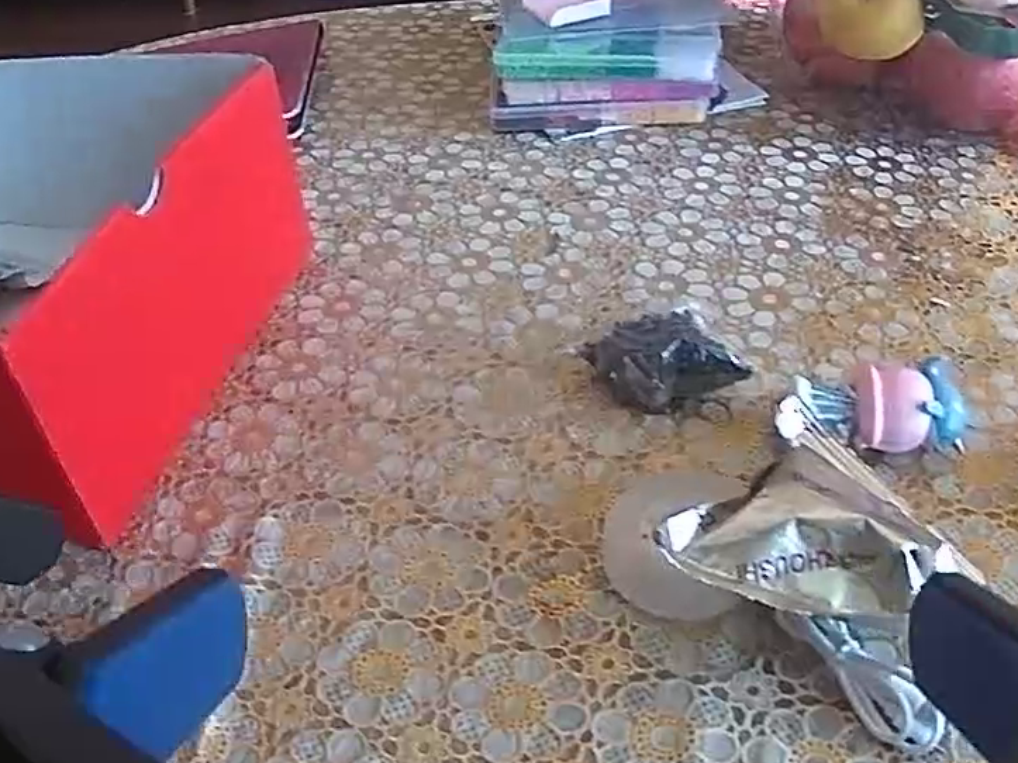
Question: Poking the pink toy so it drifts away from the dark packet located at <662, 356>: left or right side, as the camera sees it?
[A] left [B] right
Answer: [A]

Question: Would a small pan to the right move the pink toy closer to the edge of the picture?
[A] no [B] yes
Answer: [A]

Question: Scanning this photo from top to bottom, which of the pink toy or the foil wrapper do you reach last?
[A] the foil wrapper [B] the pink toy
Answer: [A]

